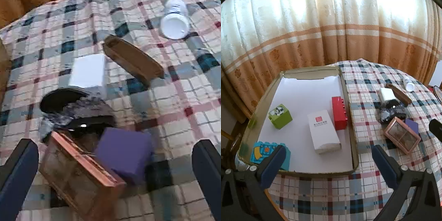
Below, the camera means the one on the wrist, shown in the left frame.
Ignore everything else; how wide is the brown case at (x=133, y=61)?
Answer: 1.1 inches
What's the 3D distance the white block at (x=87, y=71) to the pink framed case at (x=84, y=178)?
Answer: 5.1 inches
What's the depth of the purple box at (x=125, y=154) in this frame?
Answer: 7.3 inches
